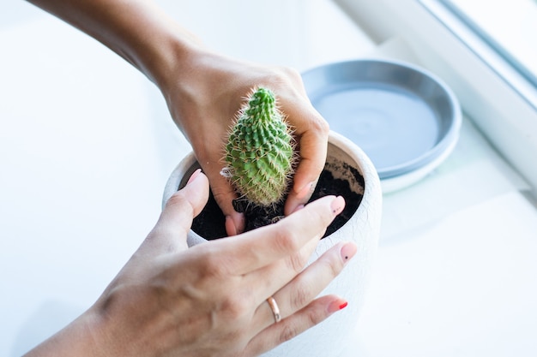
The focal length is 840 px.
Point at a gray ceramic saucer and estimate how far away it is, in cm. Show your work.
Pixel: (388, 115)
Edge pixels: (309, 70), (449, 151)
Size in pixels = √((449 − 309)² + (151 − 70)²) = 162 px
Actual size ≈ 14.4 cm
Distance = focal length × actual size / size in pixels = 840 × 14.4 / 162 = 74.7 cm
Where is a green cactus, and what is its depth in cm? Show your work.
Pixel: (260, 151)
Edge pixels: (260, 87), (261, 205)
Size in pixels = √((261 − 260)² + (205 − 87)²) = 118 px
Actual size ≈ 7.3 cm
Distance = focal length × actual size / size in pixels = 840 × 7.3 / 118 = 52.0 cm
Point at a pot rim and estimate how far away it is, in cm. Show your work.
Pixel: (334, 140)
Edge pixels: (164, 190), (377, 175)
Size in pixels = √((377 − 164)² + (190 − 175)²) = 214 px
Actual size ≈ 14.0 cm
Distance = focal length × actual size / size in pixels = 840 × 14.0 / 214 = 55.0 cm
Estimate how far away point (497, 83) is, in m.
0.70
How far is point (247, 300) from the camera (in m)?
0.46
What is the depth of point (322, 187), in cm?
58.3
